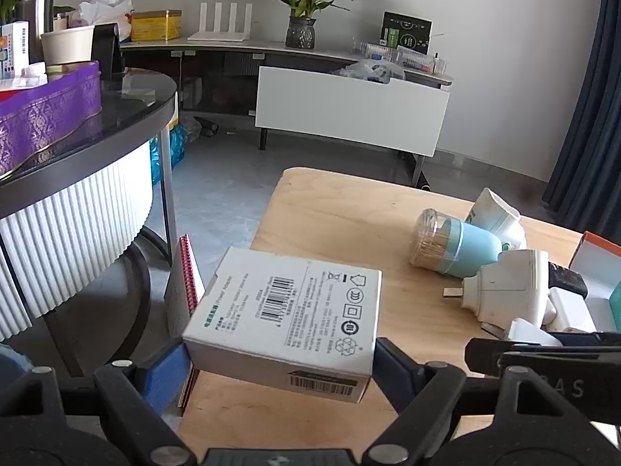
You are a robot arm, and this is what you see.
- closest to cam between the white cardboard adapter box and the worktop? Reply in plain English.
- The white cardboard adapter box, by the look of it.
- Width of the white cardboard adapter box please. (Unit: metres) A rough figure will do. Tell me briefly.
- About 0.07 m, judging by the image.
- Find the real distance, not the image one, between the worktop at pixel [332, 215] and the white cardboard adapter box at pixel [290, 319]. (Unit: metres) A rough figure will do. Tell me briefly.
- Best guess: 0.22 m.
